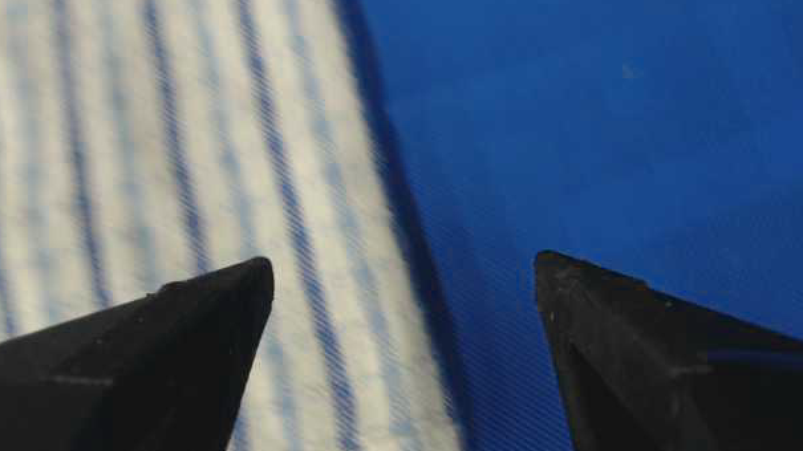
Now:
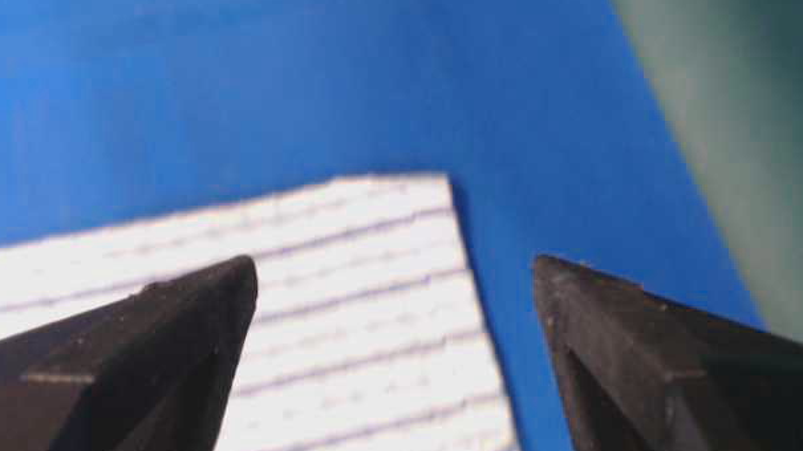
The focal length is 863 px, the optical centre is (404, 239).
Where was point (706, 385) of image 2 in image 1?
on the gripper
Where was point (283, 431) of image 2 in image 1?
out of view
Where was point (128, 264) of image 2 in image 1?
out of view
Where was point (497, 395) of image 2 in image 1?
out of view
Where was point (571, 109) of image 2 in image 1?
out of view
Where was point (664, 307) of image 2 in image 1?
on the gripper
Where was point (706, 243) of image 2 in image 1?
out of view
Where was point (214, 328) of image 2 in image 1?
on the gripper
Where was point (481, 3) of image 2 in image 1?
out of view
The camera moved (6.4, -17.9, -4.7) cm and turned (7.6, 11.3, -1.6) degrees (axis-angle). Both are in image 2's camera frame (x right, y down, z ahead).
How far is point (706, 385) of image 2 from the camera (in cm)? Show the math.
Match in image 1: it moves with the camera, so can't triangulate
Depth ≈ 8.8 cm
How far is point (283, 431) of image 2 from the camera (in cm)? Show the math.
Match in image 1: out of view, so can't triangulate
Depth ≈ 32.5 cm
